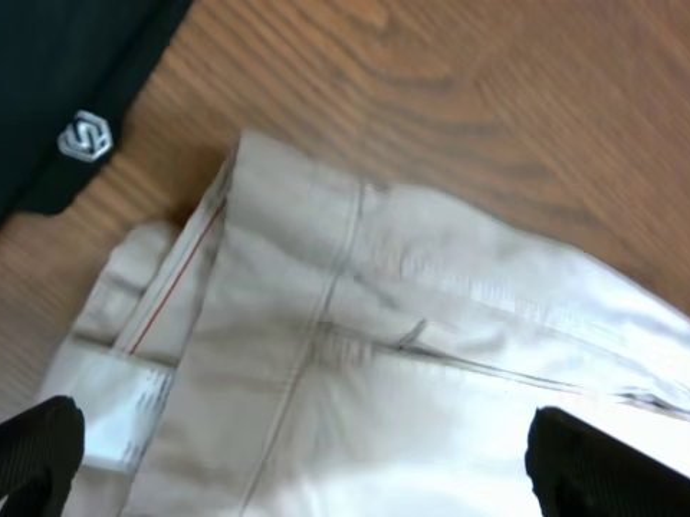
The camera depth at point [289, 20] is 7.8 inches.
The photo places point [431, 431] at a depth of 8.5 inches.
A string stretched from point [289, 20] to point [36, 296] would measure 6.1 inches.
